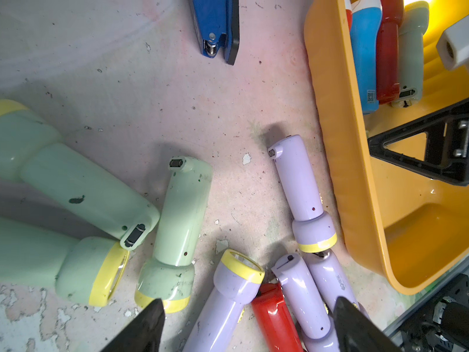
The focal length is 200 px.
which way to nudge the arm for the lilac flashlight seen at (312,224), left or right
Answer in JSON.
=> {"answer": "right"}
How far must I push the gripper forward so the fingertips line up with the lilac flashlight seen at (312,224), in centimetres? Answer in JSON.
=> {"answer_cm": 10.9}
